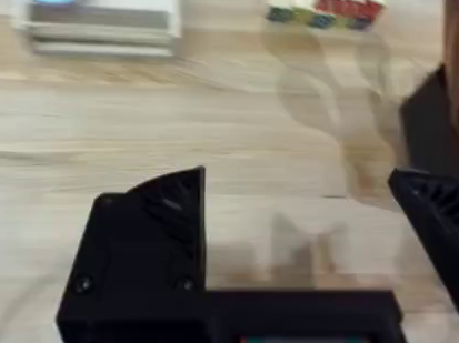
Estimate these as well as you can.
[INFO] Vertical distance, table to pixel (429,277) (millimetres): 0
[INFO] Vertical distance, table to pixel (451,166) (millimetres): 110
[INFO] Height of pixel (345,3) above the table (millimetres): 51
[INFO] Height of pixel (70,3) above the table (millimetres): 66
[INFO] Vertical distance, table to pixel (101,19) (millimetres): 44
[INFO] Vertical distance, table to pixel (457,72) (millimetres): 143
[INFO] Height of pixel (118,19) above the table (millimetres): 45
